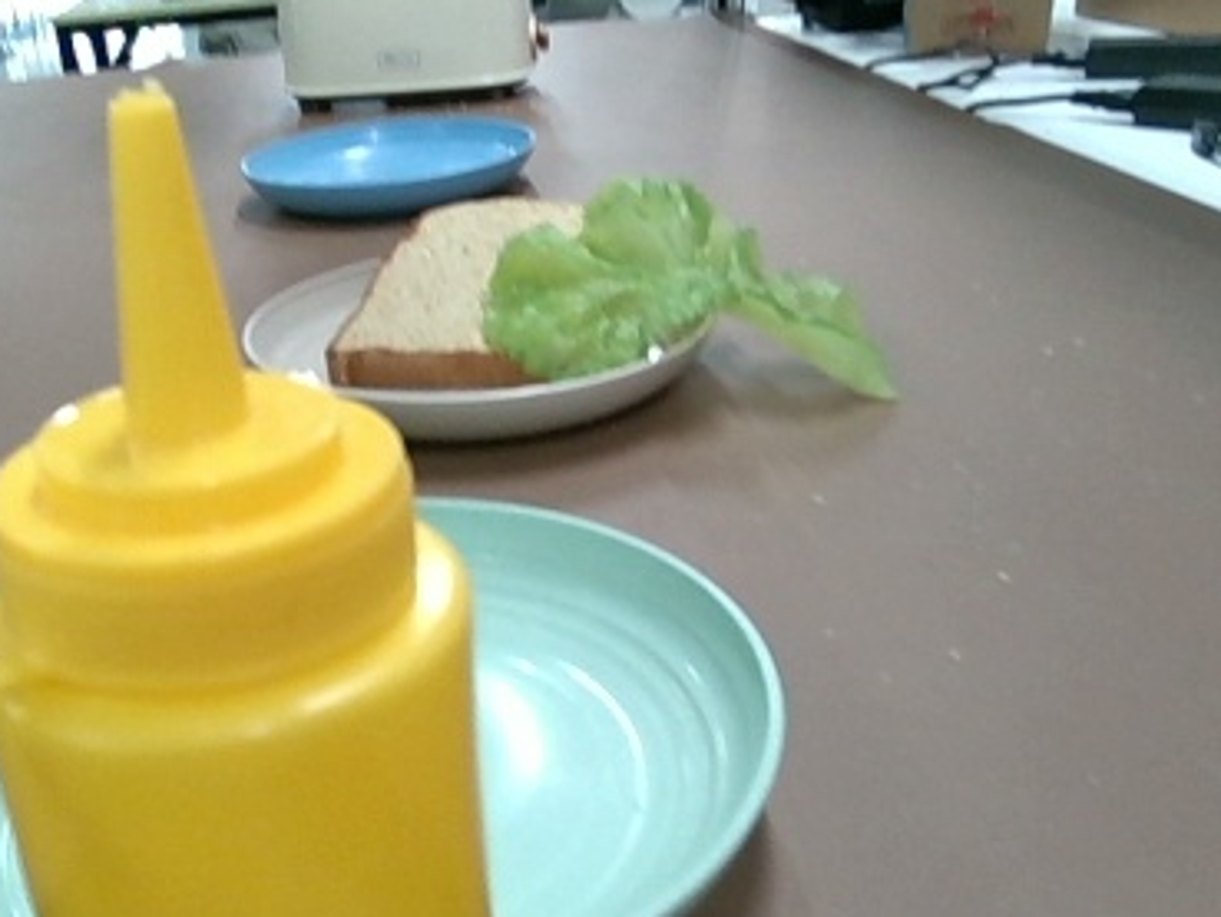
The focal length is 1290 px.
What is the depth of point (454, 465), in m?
0.471
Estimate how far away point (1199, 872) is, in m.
0.262
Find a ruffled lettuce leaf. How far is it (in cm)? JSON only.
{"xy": [653, 266], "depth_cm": 53.1}
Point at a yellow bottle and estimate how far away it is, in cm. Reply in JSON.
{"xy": [236, 756], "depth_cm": 10.2}
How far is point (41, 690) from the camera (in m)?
0.105
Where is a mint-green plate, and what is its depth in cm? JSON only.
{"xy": [623, 680], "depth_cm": 32.6}
